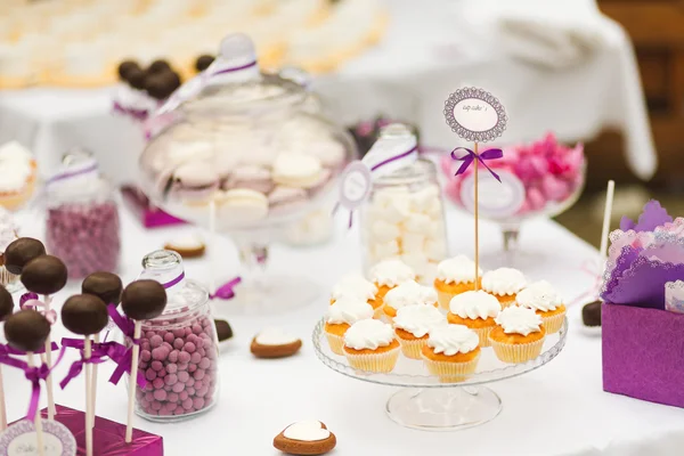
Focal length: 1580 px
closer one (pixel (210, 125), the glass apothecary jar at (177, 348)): the glass apothecary jar at (177, 348)
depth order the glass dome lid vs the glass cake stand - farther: the glass dome lid
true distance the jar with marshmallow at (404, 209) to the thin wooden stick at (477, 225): 0.9 feet
